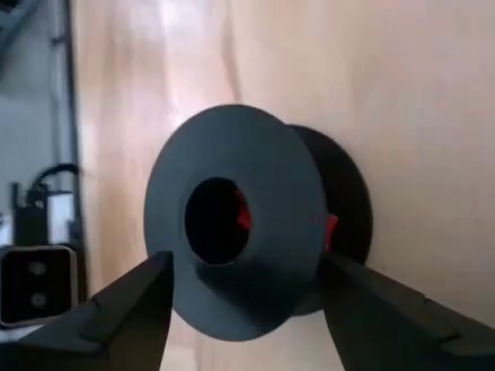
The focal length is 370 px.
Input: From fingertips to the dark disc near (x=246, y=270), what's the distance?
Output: I estimate 11 millimeters.
